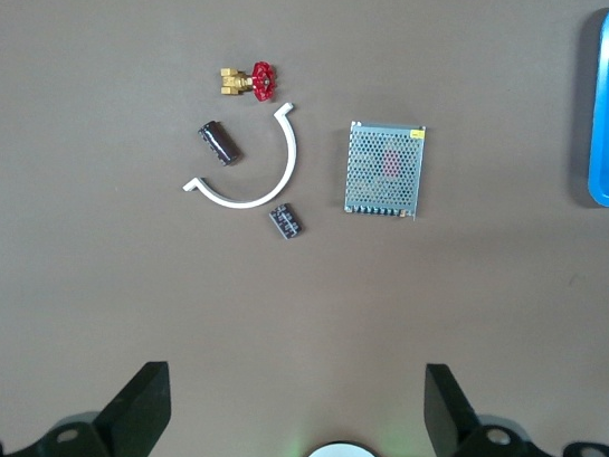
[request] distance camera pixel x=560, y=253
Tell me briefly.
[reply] I'd estimate 618 mm.
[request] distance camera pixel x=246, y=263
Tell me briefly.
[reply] I'd estimate 680 mm.
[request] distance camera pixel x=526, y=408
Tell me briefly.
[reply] I'd estimate 680 mm.
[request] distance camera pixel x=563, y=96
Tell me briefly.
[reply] I'd estimate 570 mm.
